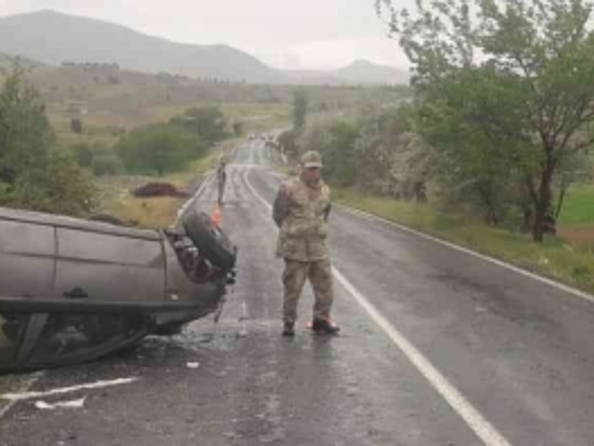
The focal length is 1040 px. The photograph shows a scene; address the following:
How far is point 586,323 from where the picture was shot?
11778 millimetres

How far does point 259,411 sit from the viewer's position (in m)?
7.43

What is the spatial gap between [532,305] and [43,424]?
307 inches

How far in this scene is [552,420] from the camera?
7.19 m

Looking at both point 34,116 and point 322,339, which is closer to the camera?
point 322,339

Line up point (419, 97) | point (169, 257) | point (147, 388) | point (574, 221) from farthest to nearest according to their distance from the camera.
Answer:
point (574, 221) → point (419, 97) → point (169, 257) → point (147, 388)

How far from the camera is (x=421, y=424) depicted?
7.06m

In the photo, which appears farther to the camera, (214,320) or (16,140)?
(16,140)

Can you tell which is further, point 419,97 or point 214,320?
point 419,97

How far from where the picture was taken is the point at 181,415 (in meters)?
7.31

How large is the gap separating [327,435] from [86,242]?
10.4 ft

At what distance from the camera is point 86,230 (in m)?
9.01

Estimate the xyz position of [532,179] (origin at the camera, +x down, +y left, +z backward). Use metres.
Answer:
(-1.17, -6.34, -27.97)

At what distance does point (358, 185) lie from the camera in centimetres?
6568

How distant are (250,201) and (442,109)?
20596 mm

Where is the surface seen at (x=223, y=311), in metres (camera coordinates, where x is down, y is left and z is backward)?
(1.04, 0.85, -12.19)

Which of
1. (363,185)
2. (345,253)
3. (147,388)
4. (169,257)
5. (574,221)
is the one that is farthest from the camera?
(363,185)

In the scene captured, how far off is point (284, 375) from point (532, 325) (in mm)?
3947

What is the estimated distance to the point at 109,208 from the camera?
29.8 metres

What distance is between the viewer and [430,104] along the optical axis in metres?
25.5

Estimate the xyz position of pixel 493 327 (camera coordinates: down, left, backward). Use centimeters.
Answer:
(115, -216, -1131)

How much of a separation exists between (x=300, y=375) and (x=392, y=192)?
4864 cm

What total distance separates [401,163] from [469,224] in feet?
67.1
